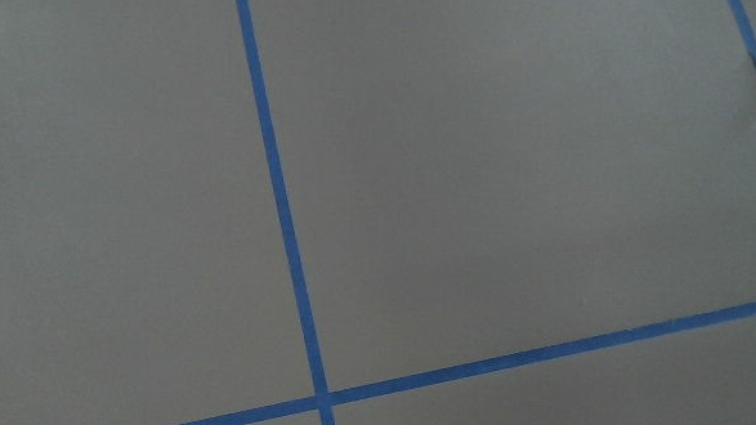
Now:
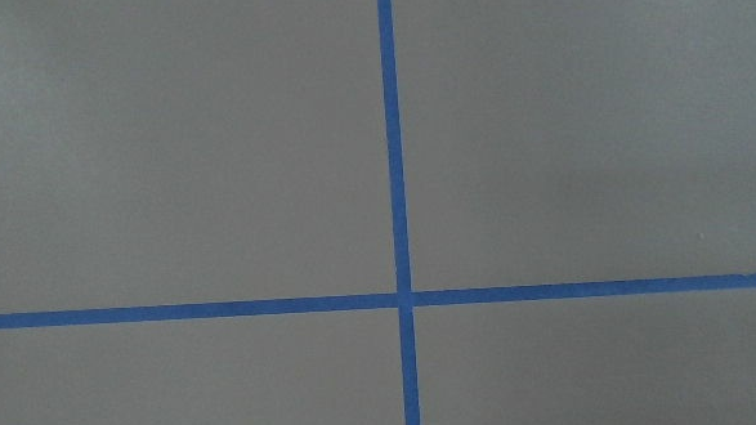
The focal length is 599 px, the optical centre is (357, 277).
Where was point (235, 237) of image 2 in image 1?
[158, 366]
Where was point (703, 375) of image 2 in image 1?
out of view
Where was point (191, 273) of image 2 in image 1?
[121, 407]
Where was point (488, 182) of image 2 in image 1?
[384, 280]
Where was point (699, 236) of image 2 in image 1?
[582, 301]
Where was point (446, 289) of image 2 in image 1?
[359, 385]
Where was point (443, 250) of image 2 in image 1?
[352, 349]
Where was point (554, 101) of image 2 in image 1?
[433, 198]
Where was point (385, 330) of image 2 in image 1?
out of view
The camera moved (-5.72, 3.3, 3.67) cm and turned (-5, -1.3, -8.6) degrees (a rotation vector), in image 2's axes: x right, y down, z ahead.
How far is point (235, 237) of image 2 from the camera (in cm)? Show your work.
Match in image 1: (158, 366)
Lens distortion: small
With the camera's turn undone = (158, 366) rotated by (5, 1.3, 8.6) degrees = (167, 284)
Parallax in x = 167 - 235 = -68 px
Pixels from centre = 167 - 357 = -190 px
Depth = (focal length × move right - pixels from centre × move ahead) / parallax = (599 × (-5.72) - (-190) × 3.67) / (-68) = (-3426.28 - (-697.3)) / (-68) = -2728.98 / (-68) = 40.1 cm
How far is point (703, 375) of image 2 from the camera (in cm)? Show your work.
Match in image 1: out of view, so can't triangulate
Depth by eye ≈ 40.1 cm
